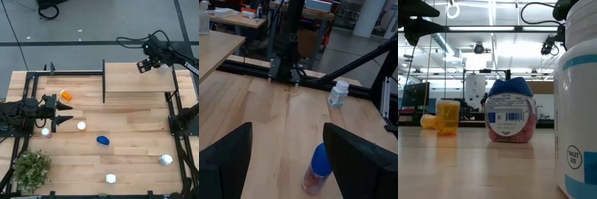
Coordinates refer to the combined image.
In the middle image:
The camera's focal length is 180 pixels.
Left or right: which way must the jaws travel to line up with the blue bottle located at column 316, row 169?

Right.

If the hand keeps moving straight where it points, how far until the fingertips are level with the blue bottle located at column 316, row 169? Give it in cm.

14.7 cm.

